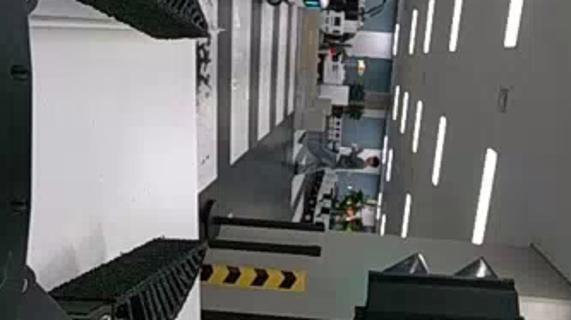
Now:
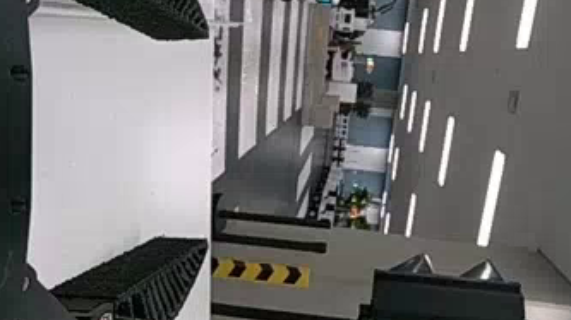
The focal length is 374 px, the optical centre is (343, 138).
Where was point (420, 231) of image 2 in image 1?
[415, 232]
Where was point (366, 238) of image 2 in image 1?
[360, 240]
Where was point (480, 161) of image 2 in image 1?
[473, 160]
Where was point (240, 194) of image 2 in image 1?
[234, 200]
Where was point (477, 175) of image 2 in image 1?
[470, 173]
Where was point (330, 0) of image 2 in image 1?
[318, 4]
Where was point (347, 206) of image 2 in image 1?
[342, 208]
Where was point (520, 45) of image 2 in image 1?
[508, 44]
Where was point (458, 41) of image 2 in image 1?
[448, 42]
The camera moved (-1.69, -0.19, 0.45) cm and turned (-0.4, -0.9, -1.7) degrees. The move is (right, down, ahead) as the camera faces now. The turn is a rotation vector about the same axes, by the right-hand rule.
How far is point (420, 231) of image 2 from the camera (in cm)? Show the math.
Same point in image 1: (415, 232)
Lens distortion: small
Without the rotation = (415, 232) rotated by (0.4, 0.9, 1.7) degrees = (418, 232)
Parallax in x = 418 - 420 = -2 px, too small to triangulate
Depth: about 800.1 cm
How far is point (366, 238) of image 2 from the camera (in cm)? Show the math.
Same point in image 1: (360, 240)
Lens distortion: small
Without the rotation = (360, 240) rotated by (0.4, 0.9, 1.7) degrees = (363, 238)
Parallax in x = 363 - 366 = -3 px, too small to triangulate
Depth: about 308.3 cm
